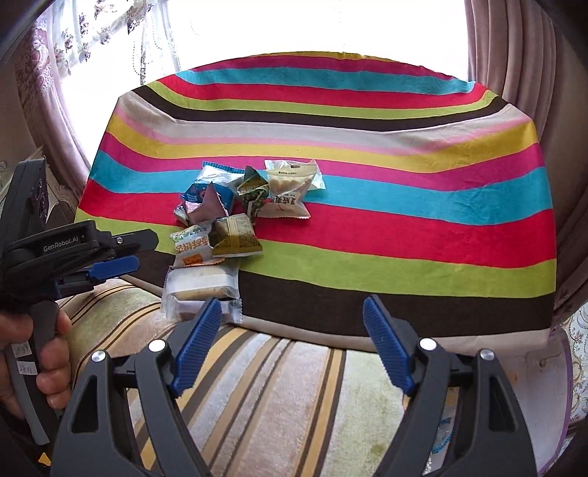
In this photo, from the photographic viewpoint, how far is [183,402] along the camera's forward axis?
0.10 metres

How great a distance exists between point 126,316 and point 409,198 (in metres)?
0.36

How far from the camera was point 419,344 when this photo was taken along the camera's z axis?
69mm

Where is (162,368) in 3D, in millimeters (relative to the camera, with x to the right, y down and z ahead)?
(-46, 45, 61)

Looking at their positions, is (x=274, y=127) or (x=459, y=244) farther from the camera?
(x=274, y=127)

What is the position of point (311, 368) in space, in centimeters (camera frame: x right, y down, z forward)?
(1.3, 9.2, 14.5)

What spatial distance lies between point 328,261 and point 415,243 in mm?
106

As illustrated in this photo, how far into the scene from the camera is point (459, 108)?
12.97 inches

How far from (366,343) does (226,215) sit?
0.17 metres

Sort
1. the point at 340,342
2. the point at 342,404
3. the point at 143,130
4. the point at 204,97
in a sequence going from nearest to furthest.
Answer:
the point at 342,404 < the point at 340,342 < the point at 143,130 < the point at 204,97

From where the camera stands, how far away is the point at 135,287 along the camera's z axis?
0.22 metres

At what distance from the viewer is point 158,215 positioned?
11.64 inches

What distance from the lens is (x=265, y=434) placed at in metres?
0.09

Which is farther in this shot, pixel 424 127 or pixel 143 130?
pixel 143 130

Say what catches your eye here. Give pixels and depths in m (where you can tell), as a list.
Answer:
- cloth (404, 219): 0.255 m
- white biscuit packet (290, 191): 0.257 m
- olive packet (235, 235): 0.222 m
- clear packet (202, 282)

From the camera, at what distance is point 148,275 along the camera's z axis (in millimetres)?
229

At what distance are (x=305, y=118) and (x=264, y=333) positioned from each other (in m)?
0.43

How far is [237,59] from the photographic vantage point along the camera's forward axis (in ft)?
1.60
